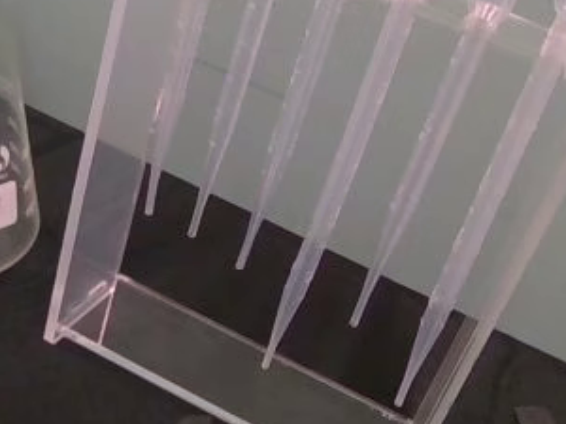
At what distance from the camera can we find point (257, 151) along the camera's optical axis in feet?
2.306

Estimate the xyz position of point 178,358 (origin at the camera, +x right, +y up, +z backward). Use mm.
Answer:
(-45, -63, -325)

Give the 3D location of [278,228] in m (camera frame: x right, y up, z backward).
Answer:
(-0.002, -0.010, -0.436)

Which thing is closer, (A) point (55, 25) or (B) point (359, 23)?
(B) point (359, 23)

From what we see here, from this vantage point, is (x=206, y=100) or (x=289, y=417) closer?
(x=289, y=417)

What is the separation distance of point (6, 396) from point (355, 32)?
1.472 ft

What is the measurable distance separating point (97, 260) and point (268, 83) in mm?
393

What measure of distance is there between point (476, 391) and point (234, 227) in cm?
15.8

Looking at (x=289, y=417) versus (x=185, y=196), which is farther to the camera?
(x=185, y=196)

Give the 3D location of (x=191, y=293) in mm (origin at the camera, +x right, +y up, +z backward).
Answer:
(-44, -39, -366)

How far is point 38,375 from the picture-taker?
29.7cm

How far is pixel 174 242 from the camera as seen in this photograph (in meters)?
0.396

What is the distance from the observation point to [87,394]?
11.65 inches

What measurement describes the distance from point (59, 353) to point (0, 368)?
0.076ft

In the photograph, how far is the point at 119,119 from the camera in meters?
0.273

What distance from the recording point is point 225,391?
317 millimetres

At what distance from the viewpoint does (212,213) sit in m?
0.431

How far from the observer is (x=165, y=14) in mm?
264

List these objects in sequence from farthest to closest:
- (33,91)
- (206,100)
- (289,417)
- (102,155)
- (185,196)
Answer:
1. (33,91)
2. (206,100)
3. (185,196)
4. (289,417)
5. (102,155)

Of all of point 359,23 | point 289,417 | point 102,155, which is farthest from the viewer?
point 359,23

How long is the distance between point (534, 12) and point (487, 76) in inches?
2.47

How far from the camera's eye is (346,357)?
35.8cm

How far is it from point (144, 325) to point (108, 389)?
0.041 m
